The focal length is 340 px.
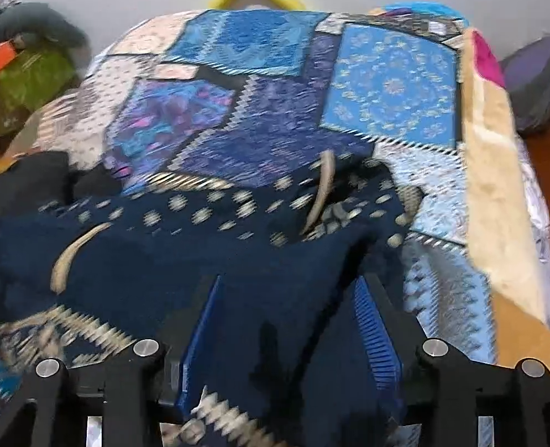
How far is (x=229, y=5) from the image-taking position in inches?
44.73

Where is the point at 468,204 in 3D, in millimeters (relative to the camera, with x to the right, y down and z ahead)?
(226, -19, 355)

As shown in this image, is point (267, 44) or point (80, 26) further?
point (80, 26)

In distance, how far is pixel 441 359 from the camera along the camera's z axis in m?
0.069

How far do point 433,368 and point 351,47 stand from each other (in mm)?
515

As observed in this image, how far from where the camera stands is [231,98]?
488mm

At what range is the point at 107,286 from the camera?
8.61 inches

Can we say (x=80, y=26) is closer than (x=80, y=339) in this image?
No

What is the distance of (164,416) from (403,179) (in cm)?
37.6

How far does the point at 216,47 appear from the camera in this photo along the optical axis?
539mm

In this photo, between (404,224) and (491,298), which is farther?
(491,298)

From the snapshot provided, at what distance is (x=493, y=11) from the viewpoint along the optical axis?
3.038 ft

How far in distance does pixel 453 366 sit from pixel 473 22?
143.7 cm

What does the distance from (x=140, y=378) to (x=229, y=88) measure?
0.493m

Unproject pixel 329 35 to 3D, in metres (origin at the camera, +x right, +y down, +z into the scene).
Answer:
(0.086, -0.298, 0.479)

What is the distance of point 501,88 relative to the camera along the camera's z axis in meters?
0.458

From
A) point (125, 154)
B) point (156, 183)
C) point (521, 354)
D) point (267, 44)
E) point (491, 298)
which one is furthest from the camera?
point (267, 44)

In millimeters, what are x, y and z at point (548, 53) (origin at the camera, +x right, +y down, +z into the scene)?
(946, -570, 785)

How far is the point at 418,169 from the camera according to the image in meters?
0.394

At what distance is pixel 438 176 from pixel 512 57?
1009 millimetres

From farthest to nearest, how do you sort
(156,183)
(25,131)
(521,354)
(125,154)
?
(25,131) → (125,154) → (156,183) → (521,354)

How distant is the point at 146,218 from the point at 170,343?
212 mm

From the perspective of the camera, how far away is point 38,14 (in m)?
1.034
